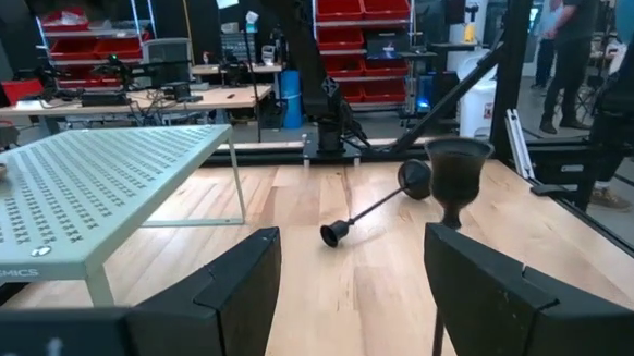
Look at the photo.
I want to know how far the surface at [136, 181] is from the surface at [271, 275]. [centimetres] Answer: 24.4 centimetres
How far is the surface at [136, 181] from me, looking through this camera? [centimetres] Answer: 29.2 centimetres
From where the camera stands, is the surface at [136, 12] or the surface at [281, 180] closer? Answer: the surface at [281, 180]
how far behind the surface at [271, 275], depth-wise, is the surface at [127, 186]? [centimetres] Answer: 19.1 centimetres
